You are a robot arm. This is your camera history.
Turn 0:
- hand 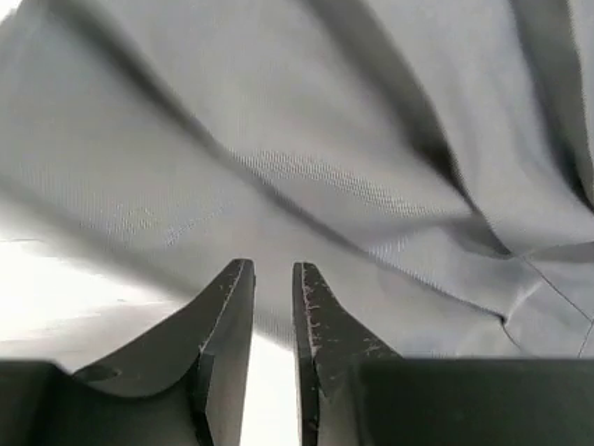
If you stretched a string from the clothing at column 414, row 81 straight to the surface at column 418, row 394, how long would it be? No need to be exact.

around 19cm

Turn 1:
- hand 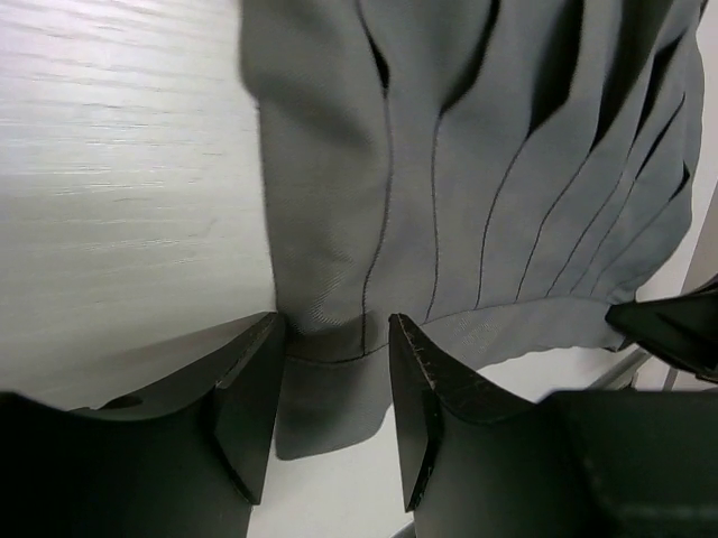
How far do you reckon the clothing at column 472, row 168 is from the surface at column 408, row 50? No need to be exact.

around 6cm

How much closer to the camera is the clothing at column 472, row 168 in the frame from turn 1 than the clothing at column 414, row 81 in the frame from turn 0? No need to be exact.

3cm

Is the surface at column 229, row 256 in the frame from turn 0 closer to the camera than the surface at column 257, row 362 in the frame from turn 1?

no

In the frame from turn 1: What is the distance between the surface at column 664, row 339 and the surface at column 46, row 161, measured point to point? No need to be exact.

around 41cm

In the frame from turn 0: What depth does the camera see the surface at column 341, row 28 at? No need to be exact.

around 21cm

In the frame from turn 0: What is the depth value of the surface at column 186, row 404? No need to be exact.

around 7cm

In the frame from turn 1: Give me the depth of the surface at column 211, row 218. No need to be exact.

around 13cm

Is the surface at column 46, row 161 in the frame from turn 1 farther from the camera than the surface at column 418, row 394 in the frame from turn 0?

yes

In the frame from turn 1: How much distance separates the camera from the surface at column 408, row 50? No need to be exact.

around 14cm

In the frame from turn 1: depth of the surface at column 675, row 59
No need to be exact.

around 24cm

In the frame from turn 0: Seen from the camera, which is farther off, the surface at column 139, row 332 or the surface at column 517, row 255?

the surface at column 517, row 255

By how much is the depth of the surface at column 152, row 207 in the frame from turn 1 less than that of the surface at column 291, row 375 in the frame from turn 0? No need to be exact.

13cm

